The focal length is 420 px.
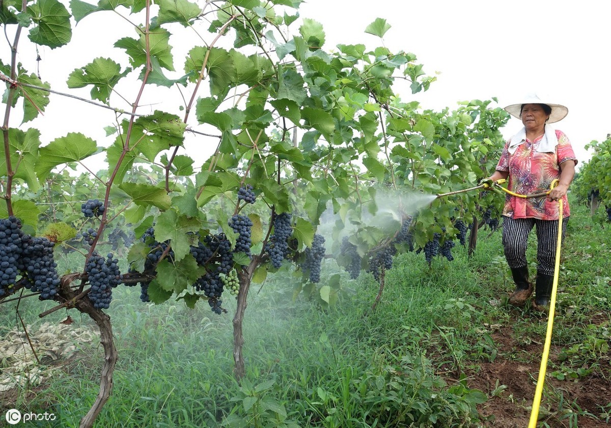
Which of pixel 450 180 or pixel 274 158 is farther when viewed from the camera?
pixel 450 180

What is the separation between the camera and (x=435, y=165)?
357 centimetres

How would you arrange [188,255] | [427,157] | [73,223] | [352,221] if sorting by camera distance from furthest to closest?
[73,223] → [427,157] → [352,221] → [188,255]

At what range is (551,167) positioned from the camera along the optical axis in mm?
3752

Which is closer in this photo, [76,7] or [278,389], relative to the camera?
[76,7]

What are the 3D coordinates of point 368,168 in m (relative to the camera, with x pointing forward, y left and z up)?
(2.89, -0.43, 0.31)

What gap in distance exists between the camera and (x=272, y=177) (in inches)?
91.0

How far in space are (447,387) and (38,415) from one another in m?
2.54

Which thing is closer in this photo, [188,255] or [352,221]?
[188,255]

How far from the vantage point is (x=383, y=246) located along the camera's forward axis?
3580 millimetres

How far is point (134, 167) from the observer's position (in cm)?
626

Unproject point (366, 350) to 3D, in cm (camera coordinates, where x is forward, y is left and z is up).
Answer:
(318, -46, -102)

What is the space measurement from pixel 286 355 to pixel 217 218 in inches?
60.4

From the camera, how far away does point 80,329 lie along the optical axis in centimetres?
382

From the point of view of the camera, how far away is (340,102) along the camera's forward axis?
7.98 feet

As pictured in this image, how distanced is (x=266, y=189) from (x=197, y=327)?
7.11ft

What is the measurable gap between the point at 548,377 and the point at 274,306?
7.90 feet

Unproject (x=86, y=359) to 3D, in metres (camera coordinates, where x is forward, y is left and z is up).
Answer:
(3.33, 1.72, -1.15)

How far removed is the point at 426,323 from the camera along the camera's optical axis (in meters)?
3.74

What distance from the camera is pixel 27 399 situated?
2.77 m

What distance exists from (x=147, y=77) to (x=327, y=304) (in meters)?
2.52

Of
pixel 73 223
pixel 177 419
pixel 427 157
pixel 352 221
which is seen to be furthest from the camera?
pixel 73 223

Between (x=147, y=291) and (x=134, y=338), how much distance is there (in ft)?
5.87
